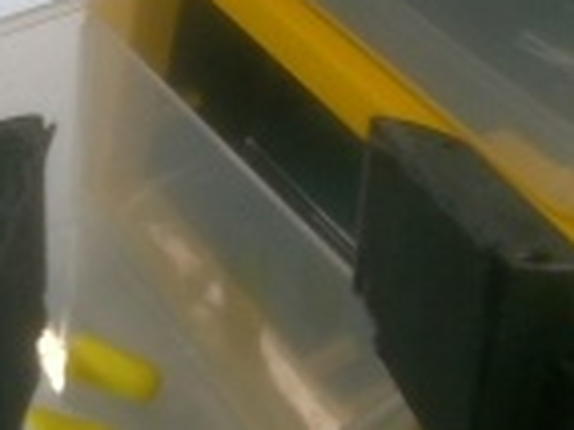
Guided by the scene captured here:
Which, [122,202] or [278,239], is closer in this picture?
[278,239]

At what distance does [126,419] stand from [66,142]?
8.0cm

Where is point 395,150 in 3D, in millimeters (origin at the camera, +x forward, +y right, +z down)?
(96, 11, -7)

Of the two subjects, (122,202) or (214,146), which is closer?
(214,146)

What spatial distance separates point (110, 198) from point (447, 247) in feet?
0.57

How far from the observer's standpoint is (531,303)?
7.7 cm

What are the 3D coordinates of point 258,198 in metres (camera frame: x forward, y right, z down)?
(0.184, -0.006, -0.004)

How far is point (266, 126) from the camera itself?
223mm

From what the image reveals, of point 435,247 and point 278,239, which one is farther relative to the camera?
point 278,239

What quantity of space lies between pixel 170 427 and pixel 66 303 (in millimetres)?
48

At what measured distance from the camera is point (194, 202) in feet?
0.68

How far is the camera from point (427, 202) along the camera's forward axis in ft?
0.29

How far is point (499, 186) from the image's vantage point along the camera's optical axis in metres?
0.09

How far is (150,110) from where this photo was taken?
0.666ft

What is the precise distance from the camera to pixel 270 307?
0.21 meters

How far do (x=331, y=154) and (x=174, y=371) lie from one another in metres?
0.09

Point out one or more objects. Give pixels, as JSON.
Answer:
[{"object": "clear drawer", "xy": [162, 227]}]

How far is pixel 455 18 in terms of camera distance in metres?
0.17
